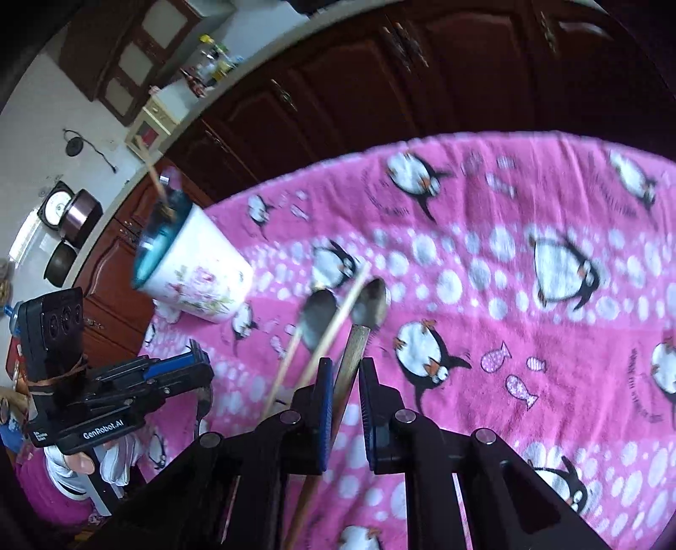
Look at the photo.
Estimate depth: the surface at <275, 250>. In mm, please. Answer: About 287 millimetres from the camera.
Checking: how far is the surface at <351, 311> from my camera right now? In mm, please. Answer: Roughly 204 millimetres from the viewpoint.
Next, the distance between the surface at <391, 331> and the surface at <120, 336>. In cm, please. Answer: Best guess: 125.0 centimetres.
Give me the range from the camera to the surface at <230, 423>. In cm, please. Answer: It's roughly 20.8 centimetres from the lens.
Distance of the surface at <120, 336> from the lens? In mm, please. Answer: The camera is 863 millimetres from the surface at <120, 336>.
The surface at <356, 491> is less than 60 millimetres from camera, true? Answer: no
